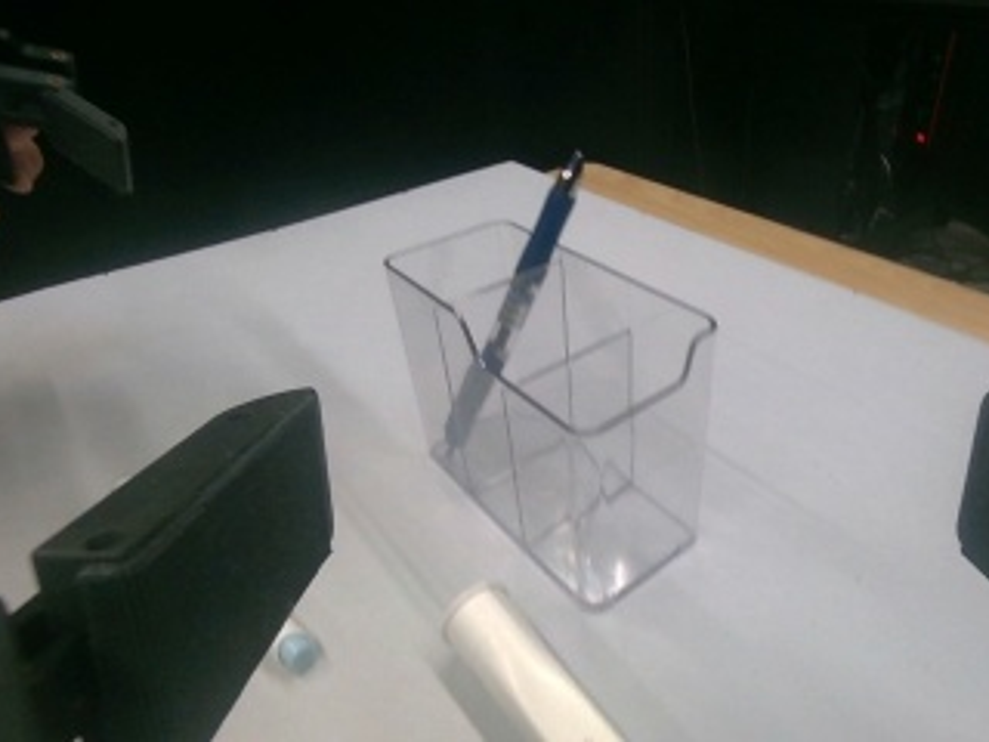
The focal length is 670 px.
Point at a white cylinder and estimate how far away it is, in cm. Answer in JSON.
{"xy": [492, 638], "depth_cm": 21.3}
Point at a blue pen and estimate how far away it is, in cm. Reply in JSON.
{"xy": [530, 270], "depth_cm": 27.2}
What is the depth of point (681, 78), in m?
1.49
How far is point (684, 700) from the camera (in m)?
0.22
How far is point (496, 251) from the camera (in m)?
0.30
